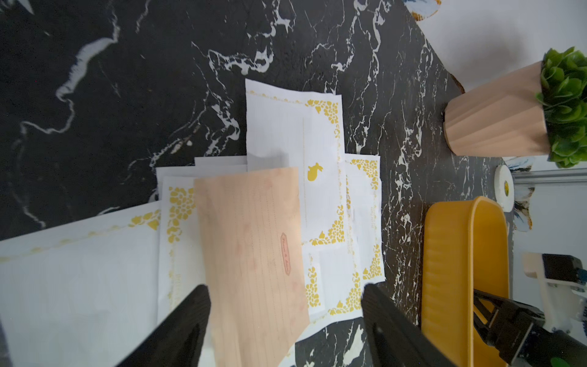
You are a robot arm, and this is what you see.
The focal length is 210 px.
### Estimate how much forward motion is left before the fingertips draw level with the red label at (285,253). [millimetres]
70 millimetres

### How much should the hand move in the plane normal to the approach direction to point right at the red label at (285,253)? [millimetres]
left: 1 millimetre / down: 47 millimetres

